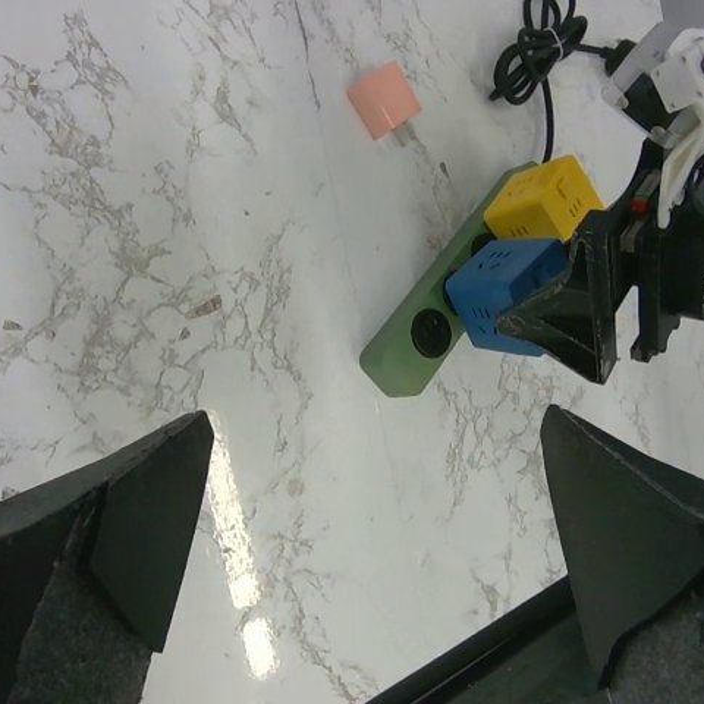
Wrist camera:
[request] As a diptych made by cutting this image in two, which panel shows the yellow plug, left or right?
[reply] right
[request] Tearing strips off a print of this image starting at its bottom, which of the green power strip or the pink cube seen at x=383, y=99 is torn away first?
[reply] the green power strip
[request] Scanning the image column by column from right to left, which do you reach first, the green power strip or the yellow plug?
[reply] the yellow plug
